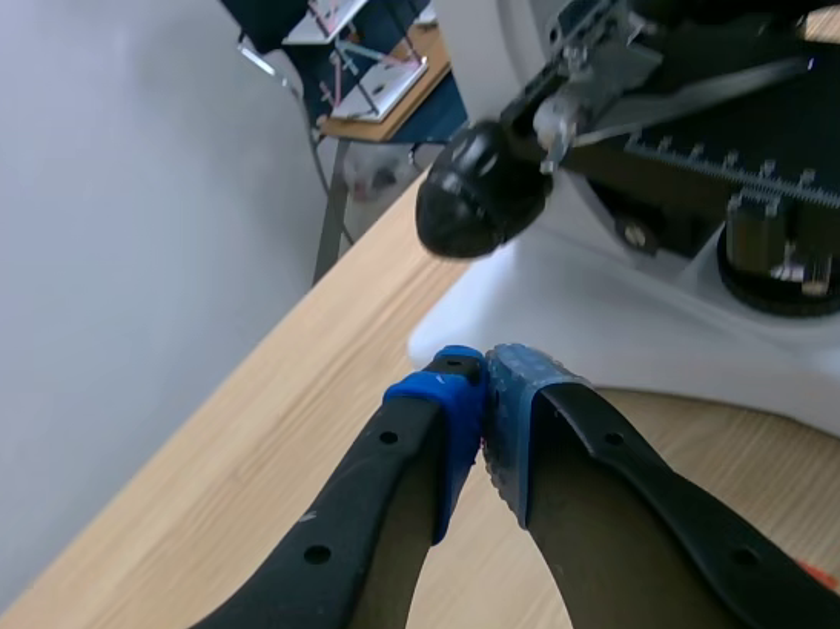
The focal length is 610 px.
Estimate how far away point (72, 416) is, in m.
1.076
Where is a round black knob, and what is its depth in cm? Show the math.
Location: (481, 191)
Endpoints: (437, 159), (511, 238)
Span in pixels = √((511 - 437)² + (238 - 159)²) = 108 px
True span ≈ 4.9 cm
Distance = focal length · true span / span in pixels = 610 · 4.9 / 108 = 27.7 cm
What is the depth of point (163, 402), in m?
1.231
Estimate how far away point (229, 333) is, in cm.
139.1
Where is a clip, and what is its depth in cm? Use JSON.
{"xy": [713, 92], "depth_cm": 17.2}
